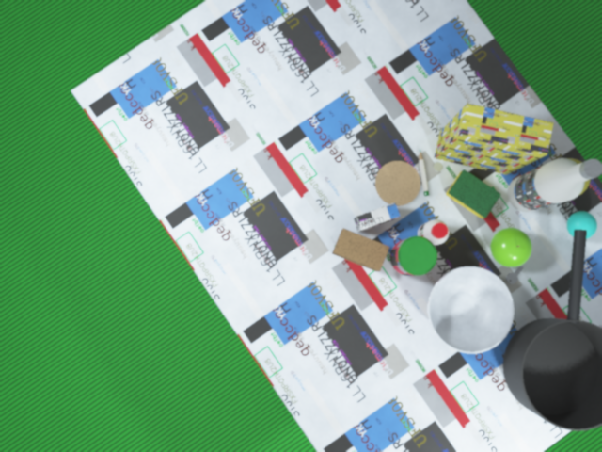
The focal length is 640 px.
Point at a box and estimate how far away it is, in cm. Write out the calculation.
Position in the image: (376, 217)
Edges: (356, 224), (397, 210)
Size in pixels = sqrt((397 - 356)^2 + (224 - 210)^2) = 43 px
Actual size ≈ 8.6 cm
Distance from the camera = focal length * actual size / size in pixels = 640 * 8.6 / 43 = 128.0 cm
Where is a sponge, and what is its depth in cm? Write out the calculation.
Position in the image: (473, 194)
Edges: (454, 182), (492, 207)
Size in pixels = sqrt((492 - 454)^2 + (207 - 182)^2) = 45 px
Actual size ≈ 9.0 cm
Distance from the camera = focal length * actual size / size in pixels = 640 * 9.0 / 45 = 128.0 cm
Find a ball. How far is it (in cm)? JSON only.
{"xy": [582, 223], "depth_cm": 125.3}
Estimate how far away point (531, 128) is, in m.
1.101
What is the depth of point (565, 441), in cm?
187.5
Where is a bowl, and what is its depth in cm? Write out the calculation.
Position in the image: (470, 310)
Edges: (470, 266), (470, 352)
Size in pixels = 352 - 266 = 86 px
Actual size ≈ 16.6 cm
Distance from the camera = focal length * actual size / size in pixels = 640 * 16.6 / 86 = 123.5 cm
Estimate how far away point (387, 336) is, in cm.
128.7
